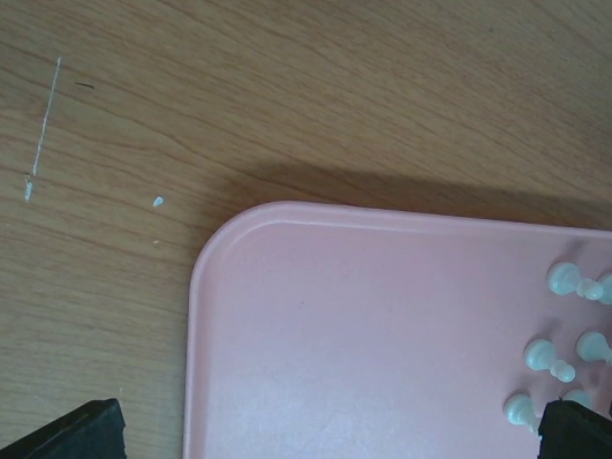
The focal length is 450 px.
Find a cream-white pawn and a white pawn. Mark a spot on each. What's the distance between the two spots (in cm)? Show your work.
Cream-white pawn: at (565, 280), depth ≈ 20.8 cm
White pawn: at (538, 355), depth ≈ 21.8 cm
Offset across the image ≈ 3.7 cm
Depth offset = 21.8 − 20.8 = 1.0 cm
Straight-line distance = √(offset across the image² + depth offset²) = √(3.7² + 1.0²) = 3.8 cm
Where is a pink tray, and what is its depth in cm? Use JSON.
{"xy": [360, 336], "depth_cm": 19.5}
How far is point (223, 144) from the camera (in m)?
0.16
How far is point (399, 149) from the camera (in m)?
0.18
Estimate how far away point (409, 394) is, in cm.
21.1
